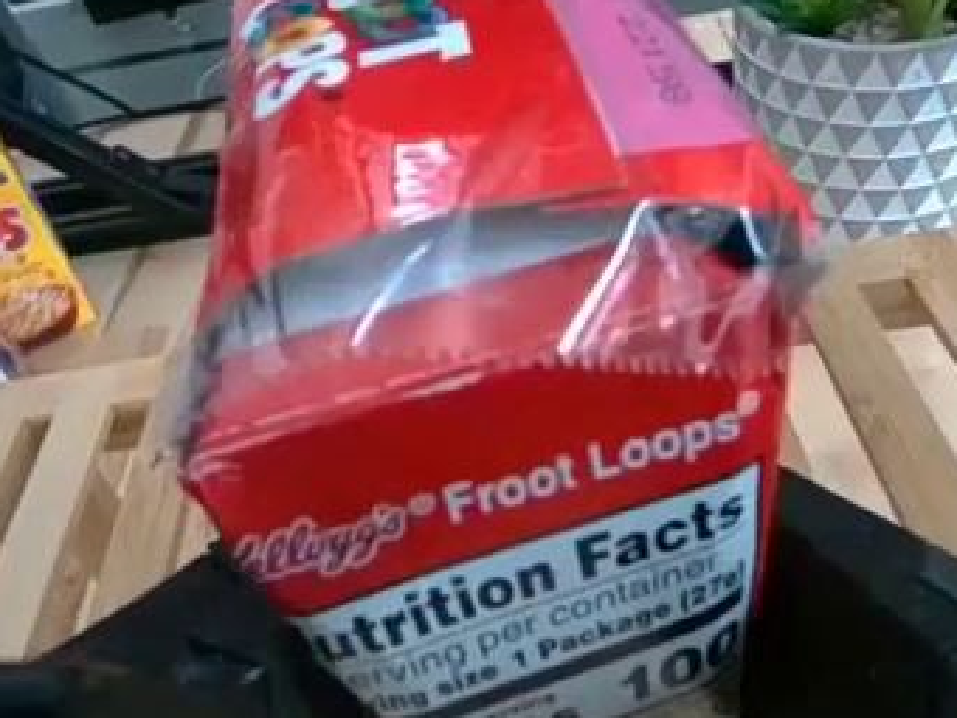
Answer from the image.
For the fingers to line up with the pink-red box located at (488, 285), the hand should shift 9 mm left.
